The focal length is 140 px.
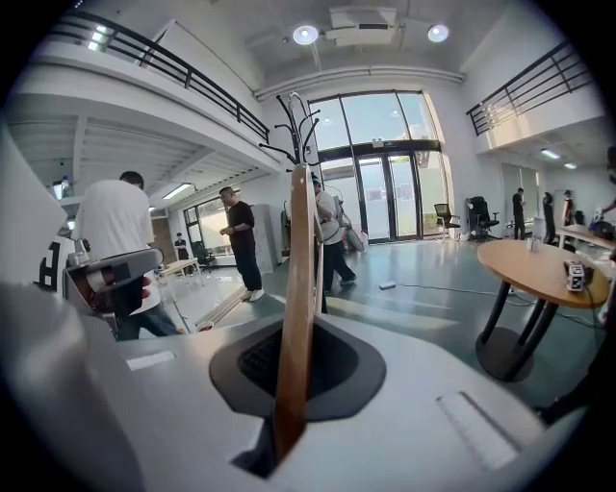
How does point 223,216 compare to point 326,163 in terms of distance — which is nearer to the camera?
point 326,163

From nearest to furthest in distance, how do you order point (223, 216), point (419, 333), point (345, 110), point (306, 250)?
point (306, 250) → point (419, 333) → point (345, 110) → point (223, 216)

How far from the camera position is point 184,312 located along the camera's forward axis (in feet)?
6.475

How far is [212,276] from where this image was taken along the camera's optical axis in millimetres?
3737

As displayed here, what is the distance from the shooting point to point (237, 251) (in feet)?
6.516

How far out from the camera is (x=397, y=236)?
11.500 feet

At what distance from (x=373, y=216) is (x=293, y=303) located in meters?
3.907

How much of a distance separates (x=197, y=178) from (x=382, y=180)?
4.702 meters

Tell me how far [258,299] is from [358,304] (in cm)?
154.6

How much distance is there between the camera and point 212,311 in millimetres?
1990

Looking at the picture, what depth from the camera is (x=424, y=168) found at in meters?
2.942

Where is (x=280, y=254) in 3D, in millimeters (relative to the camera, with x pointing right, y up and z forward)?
(-708, -323, 3797)

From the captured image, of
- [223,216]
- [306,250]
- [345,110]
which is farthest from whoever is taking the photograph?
[223,216]

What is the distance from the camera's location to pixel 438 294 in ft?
4.287

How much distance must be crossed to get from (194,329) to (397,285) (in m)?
2.892

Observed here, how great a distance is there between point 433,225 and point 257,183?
493.5 cm

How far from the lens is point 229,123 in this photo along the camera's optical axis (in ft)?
5.246

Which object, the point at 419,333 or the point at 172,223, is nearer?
the point at 419,333

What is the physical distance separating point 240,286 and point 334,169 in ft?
11.575

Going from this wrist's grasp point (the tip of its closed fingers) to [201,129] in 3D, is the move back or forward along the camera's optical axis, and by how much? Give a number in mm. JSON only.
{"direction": "forward", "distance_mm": 1138}

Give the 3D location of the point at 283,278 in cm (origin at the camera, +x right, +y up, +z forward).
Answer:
(-47.8, -72.7, 284.0)

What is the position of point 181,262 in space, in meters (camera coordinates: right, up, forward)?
(-3.325, -0.553, 3.124)

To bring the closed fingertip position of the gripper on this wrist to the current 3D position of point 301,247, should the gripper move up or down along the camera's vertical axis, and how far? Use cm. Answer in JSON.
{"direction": "up", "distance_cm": 5.0}

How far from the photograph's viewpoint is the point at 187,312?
6.491 ft

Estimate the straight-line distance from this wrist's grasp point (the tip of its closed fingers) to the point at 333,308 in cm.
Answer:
166.6

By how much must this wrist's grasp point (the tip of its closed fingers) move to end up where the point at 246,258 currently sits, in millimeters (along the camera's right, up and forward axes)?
(-874, -196, 1917)

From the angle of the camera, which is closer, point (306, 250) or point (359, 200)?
point (306, 250)
